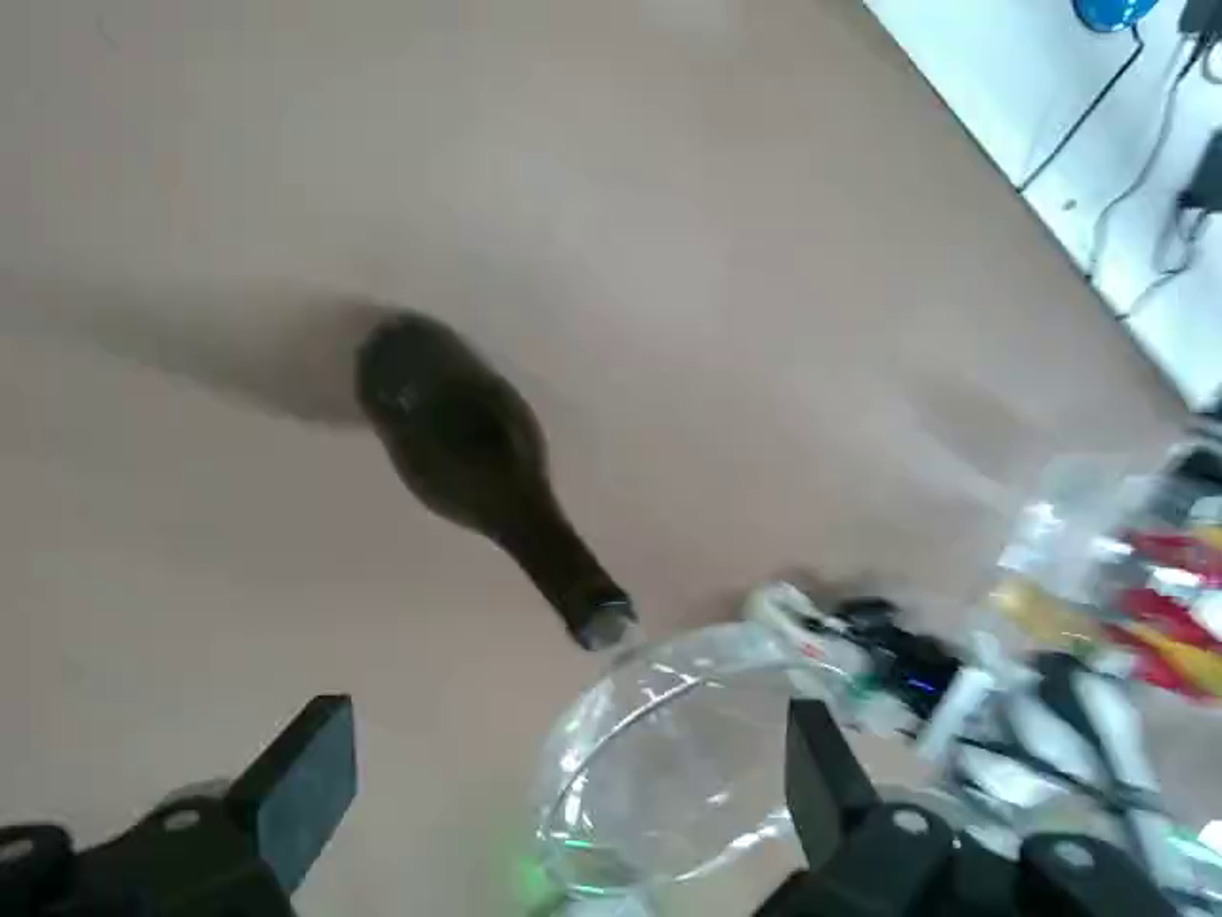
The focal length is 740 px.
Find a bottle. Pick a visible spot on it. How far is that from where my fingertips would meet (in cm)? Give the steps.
Where the fingertips would meet: at (575, 709), depth ≈ 15.6 cm
Bottle: at (464, 440), depth ≈ 39.5 cm
Forward = object depth - fingertip depth = 39.5 - 15.6 = 23.9 cm
Right of the fingertips ≈ -7.1 cm
Down from the fingertips ≈ -6.6 cm
Total distance = √(forward² + right² + down²) = √(23.9² + (-7.1)² + (-6.6)²) = 25.8 cm
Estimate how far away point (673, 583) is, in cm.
76.0
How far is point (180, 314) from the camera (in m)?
0.44
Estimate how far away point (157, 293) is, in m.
0.43
